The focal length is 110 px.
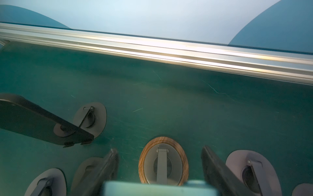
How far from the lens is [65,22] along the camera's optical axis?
0.939ft

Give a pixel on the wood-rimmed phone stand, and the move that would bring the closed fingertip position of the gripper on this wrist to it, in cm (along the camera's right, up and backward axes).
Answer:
(185,162), offset (5.3, -7.2, -10.5)

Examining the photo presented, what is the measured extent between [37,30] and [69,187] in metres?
0.339

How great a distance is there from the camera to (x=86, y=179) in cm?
6.2

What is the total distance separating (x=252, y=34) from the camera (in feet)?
0.629

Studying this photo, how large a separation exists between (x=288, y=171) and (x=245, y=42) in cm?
22.2

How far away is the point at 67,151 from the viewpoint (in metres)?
0.237

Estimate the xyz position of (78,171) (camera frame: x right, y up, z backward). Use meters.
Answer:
(-0.157, -0.151, -0.219)

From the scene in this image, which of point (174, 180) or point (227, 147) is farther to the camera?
point (227, 147)

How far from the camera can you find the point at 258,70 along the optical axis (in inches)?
7.38

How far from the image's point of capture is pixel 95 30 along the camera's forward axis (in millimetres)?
283

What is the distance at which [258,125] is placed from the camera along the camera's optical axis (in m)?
0.220

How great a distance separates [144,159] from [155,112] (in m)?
0.090

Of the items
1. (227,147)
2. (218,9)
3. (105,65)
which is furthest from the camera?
(105,65)

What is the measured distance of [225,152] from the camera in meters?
0.208

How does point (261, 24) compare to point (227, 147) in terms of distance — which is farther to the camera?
point (227, 147)

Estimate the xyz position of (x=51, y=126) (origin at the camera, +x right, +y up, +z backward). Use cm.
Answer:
(-14.5, -4.6, -15.2)

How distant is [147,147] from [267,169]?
0.214m
